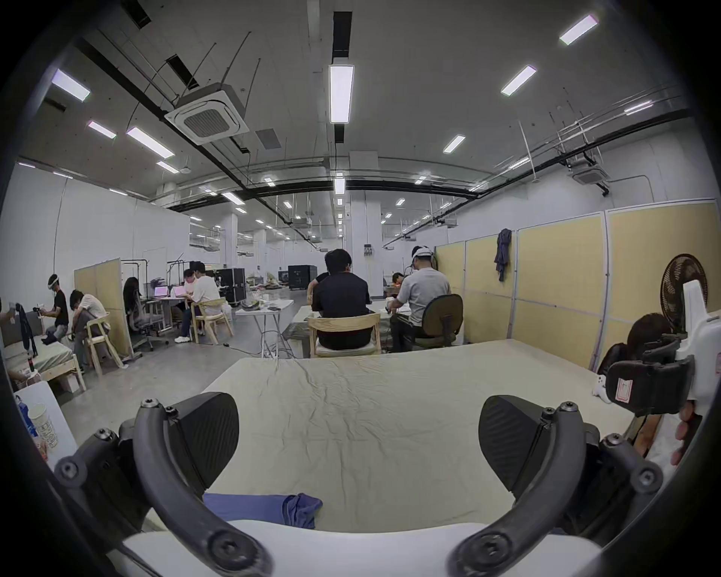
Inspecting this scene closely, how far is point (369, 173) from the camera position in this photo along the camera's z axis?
6471 mm

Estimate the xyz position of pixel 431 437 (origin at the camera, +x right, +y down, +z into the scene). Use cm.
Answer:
(23.4, 48.9, 57.0)

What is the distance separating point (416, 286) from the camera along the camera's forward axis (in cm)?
189.6

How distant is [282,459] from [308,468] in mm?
89

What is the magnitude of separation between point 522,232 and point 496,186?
575.5 centimetres

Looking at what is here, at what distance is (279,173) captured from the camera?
6.03 metres

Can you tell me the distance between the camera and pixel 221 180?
212.69 inches

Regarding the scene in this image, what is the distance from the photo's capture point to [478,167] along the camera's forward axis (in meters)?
6.59

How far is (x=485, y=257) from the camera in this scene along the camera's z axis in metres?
2.22

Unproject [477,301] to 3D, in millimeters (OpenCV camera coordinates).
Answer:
(1435, 146, 2366)

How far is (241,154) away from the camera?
5548 millimetres

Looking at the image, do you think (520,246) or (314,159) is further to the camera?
(314,159)

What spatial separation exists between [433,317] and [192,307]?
10.893 feet

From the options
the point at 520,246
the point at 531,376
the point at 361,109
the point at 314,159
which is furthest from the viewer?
the point at 314,159

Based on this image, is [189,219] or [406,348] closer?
[406,348]

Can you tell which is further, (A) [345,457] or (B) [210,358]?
(B) [210,358]

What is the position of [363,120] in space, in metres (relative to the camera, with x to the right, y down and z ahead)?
(0.085, -4.713, 4.745)

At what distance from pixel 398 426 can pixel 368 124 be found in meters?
6.77

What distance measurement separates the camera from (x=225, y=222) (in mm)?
6561

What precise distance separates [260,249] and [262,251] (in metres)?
0.11

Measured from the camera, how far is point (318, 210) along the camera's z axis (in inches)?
296.05

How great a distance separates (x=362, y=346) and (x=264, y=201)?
7.16 meters

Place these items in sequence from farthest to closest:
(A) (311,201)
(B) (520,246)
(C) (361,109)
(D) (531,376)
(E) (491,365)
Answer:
(A) (311,201), (C) (361,109), (B) (520,246), (E) (491,365), (D) (531,376)
